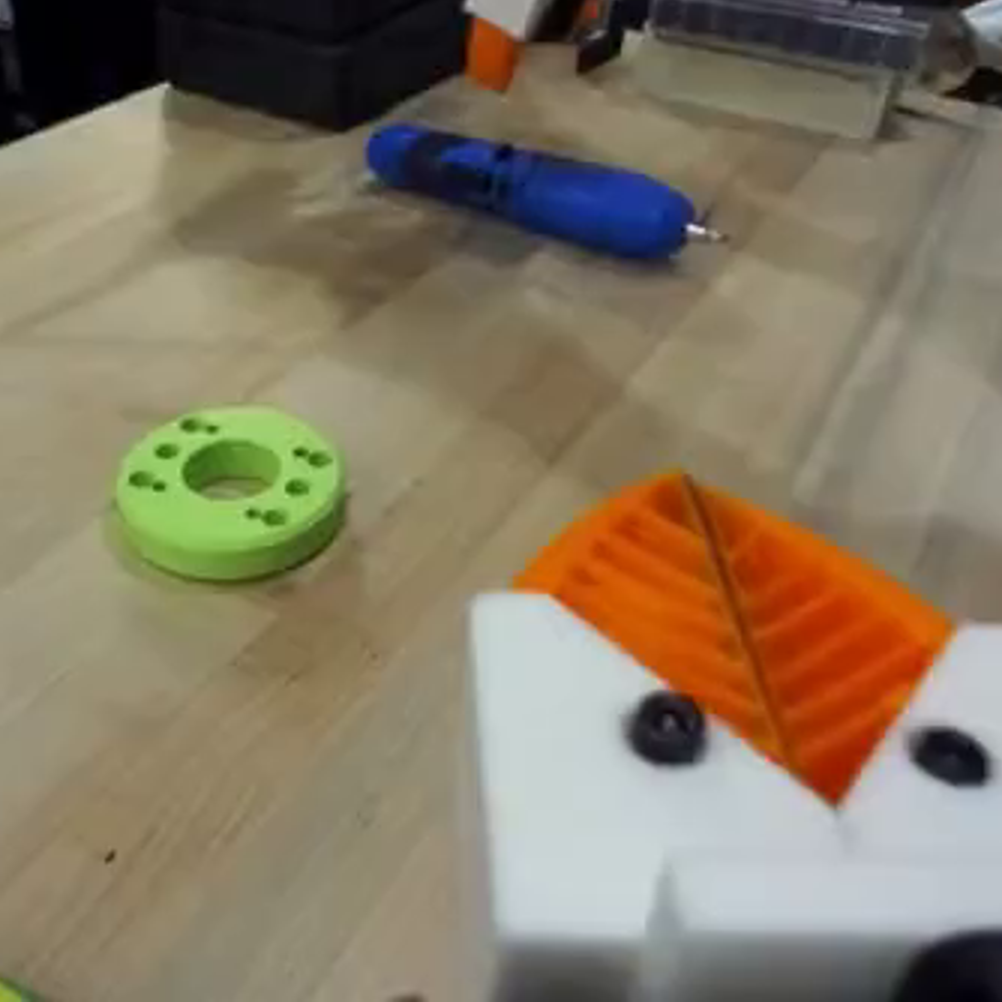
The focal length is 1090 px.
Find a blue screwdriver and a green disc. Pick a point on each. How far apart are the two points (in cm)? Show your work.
Blue screwdriver: pixel (592, 205), depth ≈ 61.2 cm
Green disc: pixel (232, 481), depth ≈ 45.3 cm
Offset across the image ≈ 23.2 cm
Depth offset = 61.2 - 45.3 = 15.9 cm
Straight-line distance = √(offset across the image² + depth offset²) = √(23.2² + 15.9²) = 28.1 cm
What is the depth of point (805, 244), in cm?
66.3
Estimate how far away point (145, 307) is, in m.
0.566
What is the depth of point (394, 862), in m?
0.321
